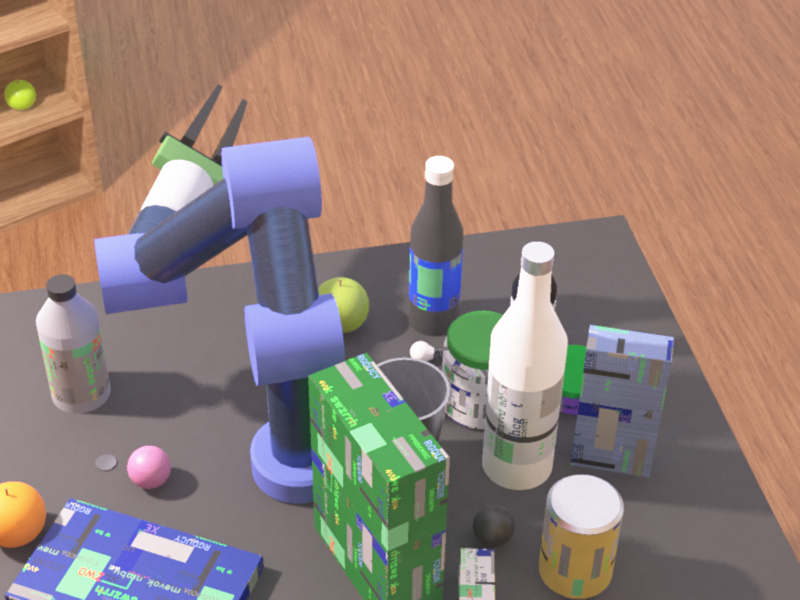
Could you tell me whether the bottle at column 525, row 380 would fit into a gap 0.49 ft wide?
yes

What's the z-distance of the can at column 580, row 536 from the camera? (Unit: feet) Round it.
about 5 ft

